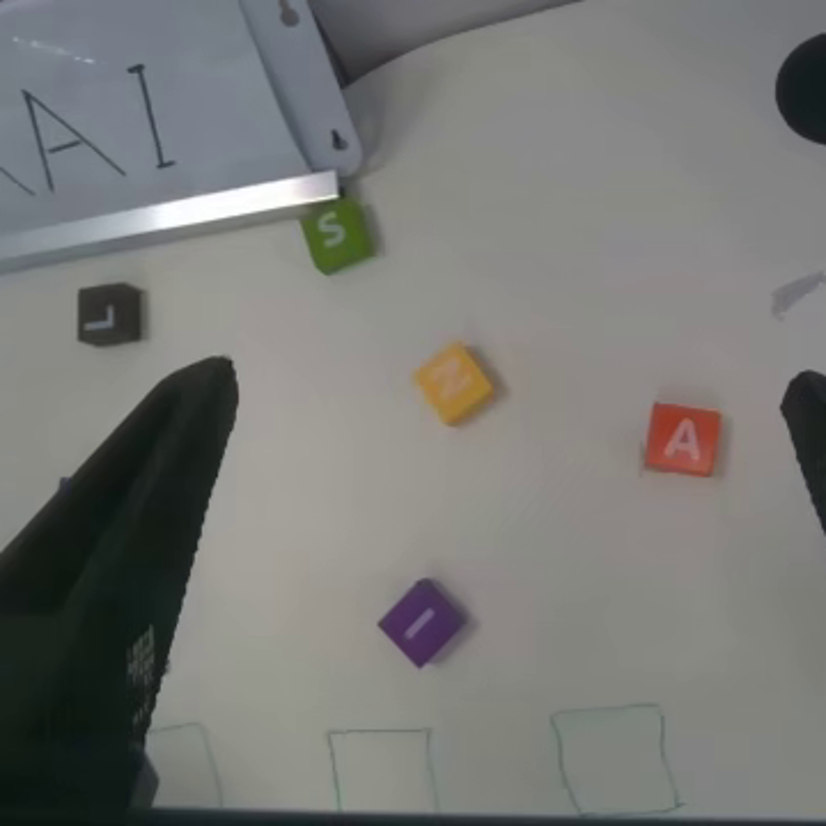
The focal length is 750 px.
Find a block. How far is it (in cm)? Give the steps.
Location: (682, 441)
Edge pixels: (647, 434), (720, 445)
Size in the image = sqrt((720 - 647)**2 + (445 - 434)**2) = 74 px
True size ~ 3.2 cm
Distance = focal length * true size / size in the image = 750 * 3.2 / 74 = 32.4 cm
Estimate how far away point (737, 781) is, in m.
0.33
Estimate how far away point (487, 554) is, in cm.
36.3
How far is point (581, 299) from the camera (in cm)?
36.9
